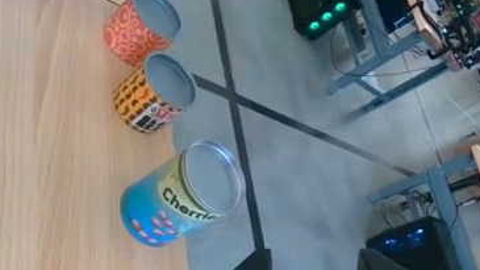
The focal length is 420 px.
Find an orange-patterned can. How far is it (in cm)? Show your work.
Position in the image: (142, 28)
Endpoints: (116, 54), (169, 1)
Span in pixels = sqrt((169 - 116)^2 + (54 - 1)^2) = 75 px
Actual span: about 8.1 cm
Distance from the camera = focal length * actual span / span in pixels = 420 * 8.1 / 75 = 45.4 cm
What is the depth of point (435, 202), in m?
2.923
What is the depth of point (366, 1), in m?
3.259
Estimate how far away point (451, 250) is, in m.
2.737
